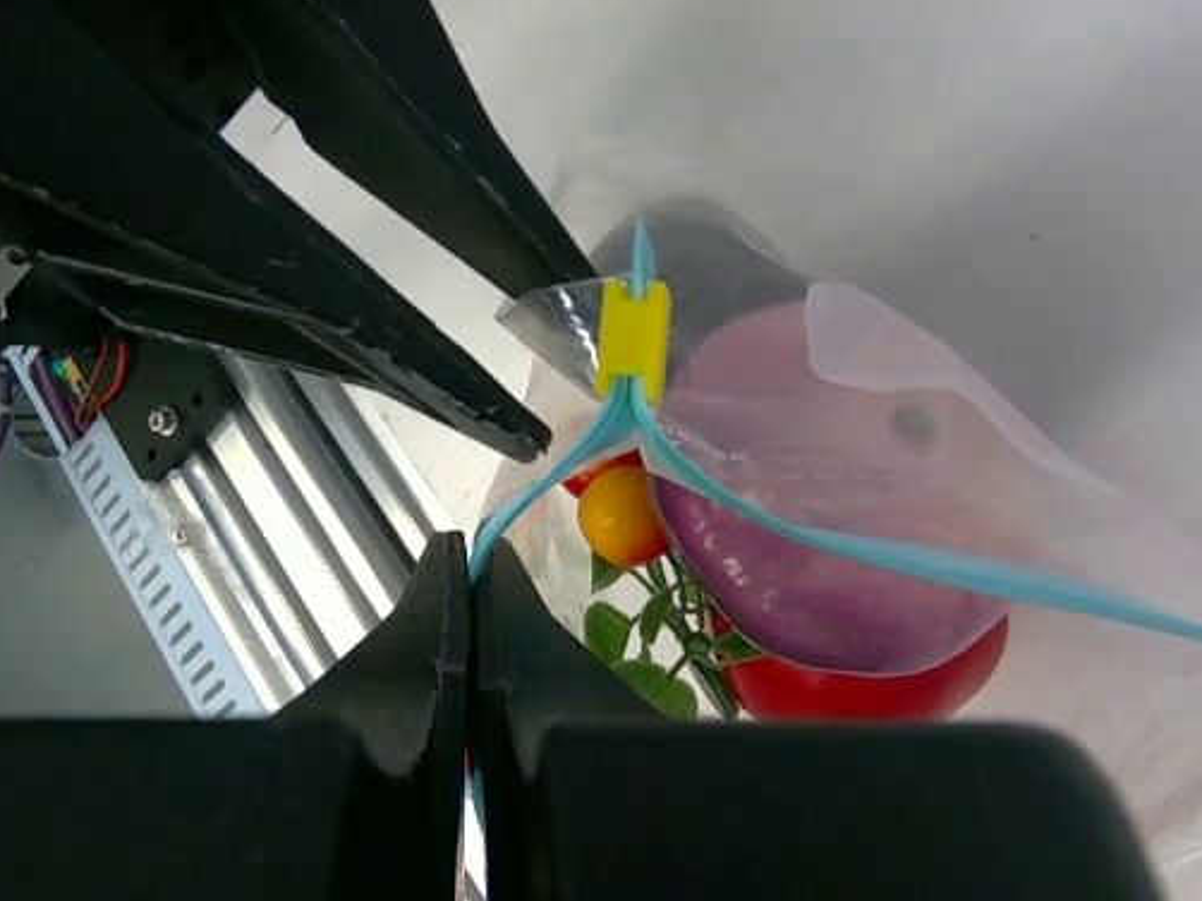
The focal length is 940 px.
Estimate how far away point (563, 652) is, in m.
0.095
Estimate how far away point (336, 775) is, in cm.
3.7
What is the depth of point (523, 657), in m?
0.093
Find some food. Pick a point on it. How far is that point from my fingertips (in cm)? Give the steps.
Where the fingertips would meet: at (472, 554), depth ≈ 14.9 cm
Food: at (774, 691), depth ≈ 21.3 cm
Ahead = object depth − fingertip depth = 21.3 − 14.9 = 6.4 cm
Right of the fingertips ≈ 6.8 cm
Down from the fingertips ≈ 4.0 cm
Distance = √(ahead² + right² + down²) = √(6.4² + 6.8² + 4.0²) = 10.2 cm
